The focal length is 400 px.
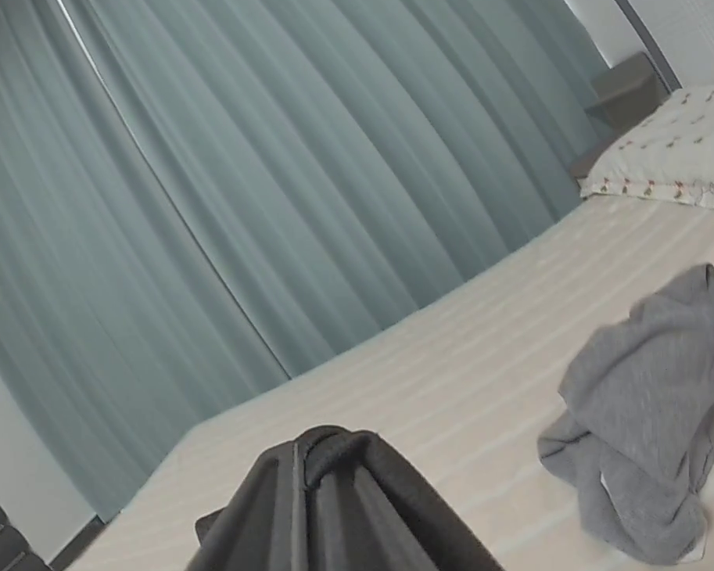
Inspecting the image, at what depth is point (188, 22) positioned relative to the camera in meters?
1.32

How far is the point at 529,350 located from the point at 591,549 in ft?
1.25

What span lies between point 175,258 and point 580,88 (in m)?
1.74

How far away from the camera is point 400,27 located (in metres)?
1.30

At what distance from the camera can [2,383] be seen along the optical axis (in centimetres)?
181.4

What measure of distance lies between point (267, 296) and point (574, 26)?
1565mm

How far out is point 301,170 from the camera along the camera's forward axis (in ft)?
4.74

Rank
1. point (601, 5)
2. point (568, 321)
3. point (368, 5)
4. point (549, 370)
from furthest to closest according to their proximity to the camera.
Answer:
point (368, 5)
point (601, 5)
point (568, 321)
point (549, 370)

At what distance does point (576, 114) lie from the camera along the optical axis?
1375 mm

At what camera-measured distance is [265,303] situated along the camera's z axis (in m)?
1.57

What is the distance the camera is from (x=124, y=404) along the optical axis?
1.76 metres

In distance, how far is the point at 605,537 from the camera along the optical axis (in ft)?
0.92

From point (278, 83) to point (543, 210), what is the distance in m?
1.09

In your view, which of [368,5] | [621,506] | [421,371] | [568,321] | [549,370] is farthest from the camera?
[368,5]

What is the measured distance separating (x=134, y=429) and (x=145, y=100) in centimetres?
157.0

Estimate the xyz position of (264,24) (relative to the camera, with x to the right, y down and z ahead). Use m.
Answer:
(-0.329, -0.985, 1.316)

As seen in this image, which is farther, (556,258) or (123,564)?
(556,258)

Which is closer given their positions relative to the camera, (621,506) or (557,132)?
(621,506)

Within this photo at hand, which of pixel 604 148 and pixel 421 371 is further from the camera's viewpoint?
pixel 604 148

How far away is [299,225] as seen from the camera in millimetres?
1494

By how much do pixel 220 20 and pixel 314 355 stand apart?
1.39 meters

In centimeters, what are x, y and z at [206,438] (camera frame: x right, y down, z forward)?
(-46.1, 49.1, 119.0)

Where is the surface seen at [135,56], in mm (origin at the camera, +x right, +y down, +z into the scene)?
(-912, -952, 1367)
